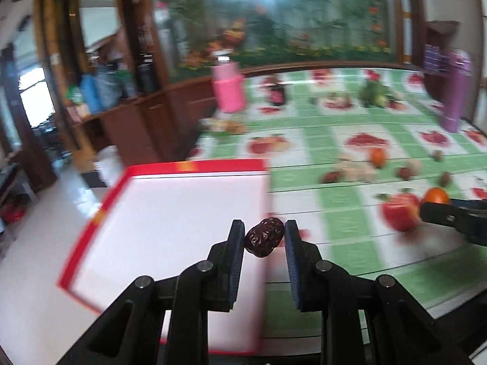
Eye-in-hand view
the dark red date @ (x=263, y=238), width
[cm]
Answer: around 1.8 centimeters
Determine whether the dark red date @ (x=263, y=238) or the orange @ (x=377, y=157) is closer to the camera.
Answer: the dark red date
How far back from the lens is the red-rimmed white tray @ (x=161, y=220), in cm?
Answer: around 26.6 centimeters
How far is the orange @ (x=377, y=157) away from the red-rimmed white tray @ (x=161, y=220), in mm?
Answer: around 339 millimeters
